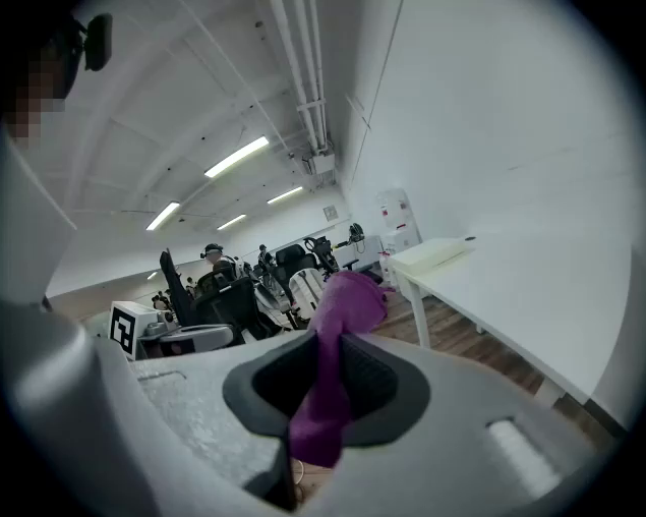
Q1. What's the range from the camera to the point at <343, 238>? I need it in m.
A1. 5.22

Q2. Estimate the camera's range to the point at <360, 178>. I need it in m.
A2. 2.89

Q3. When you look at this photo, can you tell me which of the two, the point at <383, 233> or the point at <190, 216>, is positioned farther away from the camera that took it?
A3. point at <190, 216>

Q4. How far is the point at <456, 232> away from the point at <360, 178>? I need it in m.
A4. 2.45

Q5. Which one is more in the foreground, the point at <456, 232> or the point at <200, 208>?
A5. point at <456, 232>

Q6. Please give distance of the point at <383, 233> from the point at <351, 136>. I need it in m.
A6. 1.90

